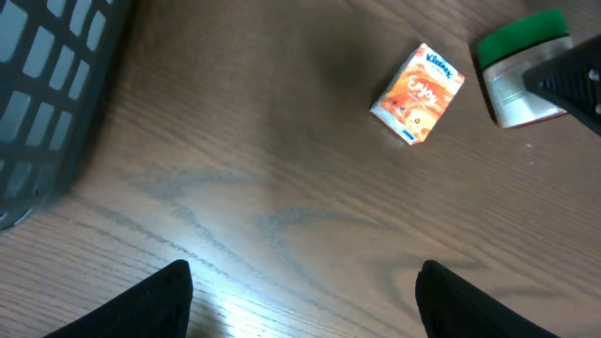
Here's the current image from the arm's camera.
What's the camera's distance to the surface at 178,44, in centimetres? Round it. Digits only.
26
How much distance separates the camera from the surface at 201,165, in centimetres? Round it. Digits only.
26
How far is the surface at 255,43 from where the picture was taken, in centimetres? Round it. Digits only.
27
i need the depth for the surface at 125,107
I need it in centimetres. Round it. Digits only.
25
How far are the surface at 234,308 and the surface at 336,171 from each other, in centimetres? Round it. Digits only.
15
